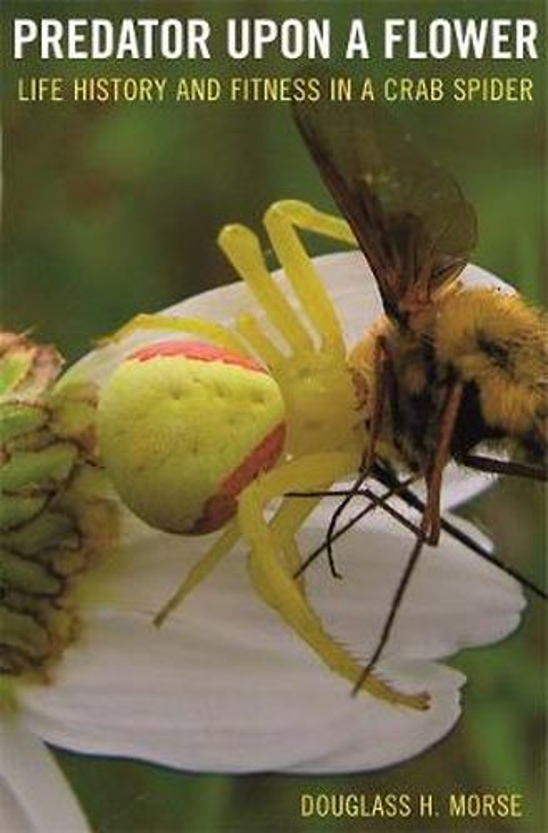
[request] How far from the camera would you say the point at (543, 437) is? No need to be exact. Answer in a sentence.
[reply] Its depth is about 0.10 meters.
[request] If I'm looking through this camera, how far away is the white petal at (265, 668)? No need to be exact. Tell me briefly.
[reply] 0.10 meters.
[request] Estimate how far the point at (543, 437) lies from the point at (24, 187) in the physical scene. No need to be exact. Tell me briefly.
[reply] Best guess: 0.02 meters.
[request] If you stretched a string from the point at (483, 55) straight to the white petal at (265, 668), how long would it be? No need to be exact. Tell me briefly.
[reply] approx 0.02 meters
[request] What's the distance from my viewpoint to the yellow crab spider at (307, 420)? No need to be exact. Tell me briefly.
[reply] Looks like 0.10 meters.
